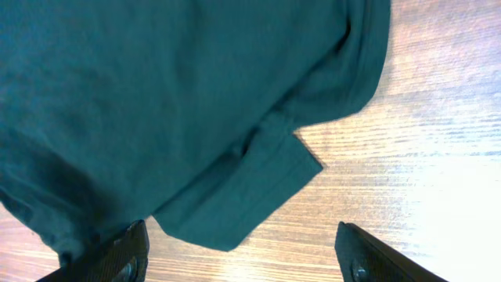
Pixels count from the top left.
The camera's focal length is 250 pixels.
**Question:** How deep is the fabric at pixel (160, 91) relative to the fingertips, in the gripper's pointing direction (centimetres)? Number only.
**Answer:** 18.6

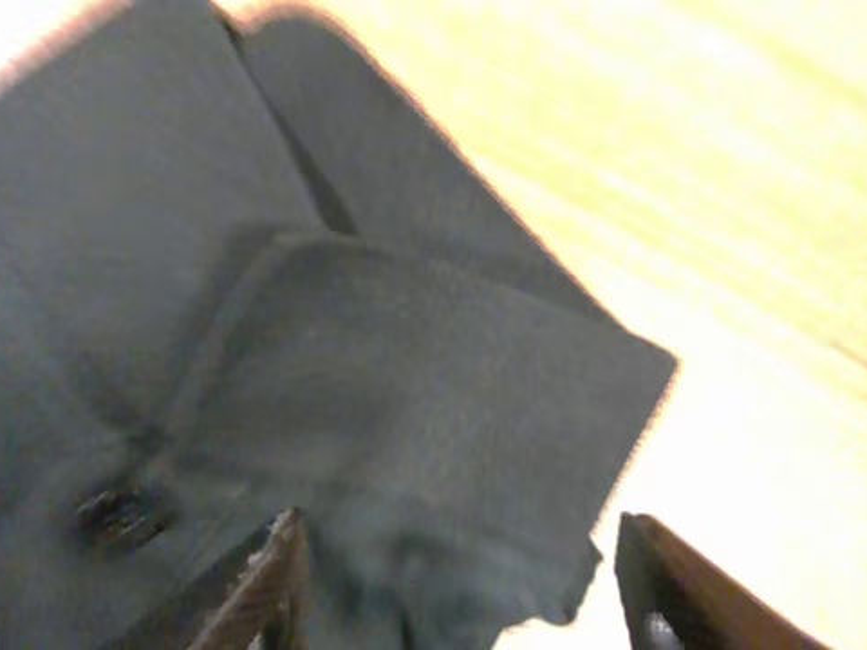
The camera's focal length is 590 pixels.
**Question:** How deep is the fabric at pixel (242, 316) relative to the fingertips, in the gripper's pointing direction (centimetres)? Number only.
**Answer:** 7.8

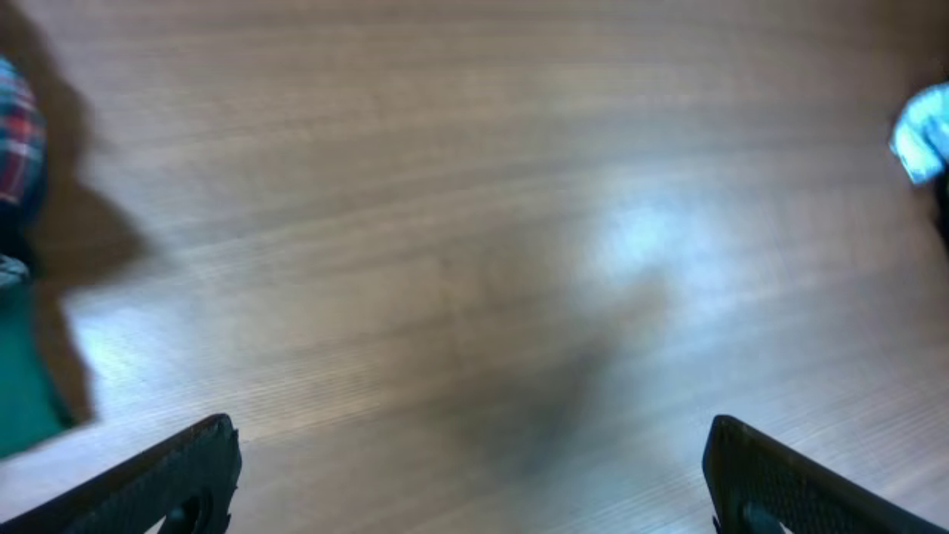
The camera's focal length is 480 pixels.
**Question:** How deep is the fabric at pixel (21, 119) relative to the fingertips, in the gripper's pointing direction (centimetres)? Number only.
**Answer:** 18.6

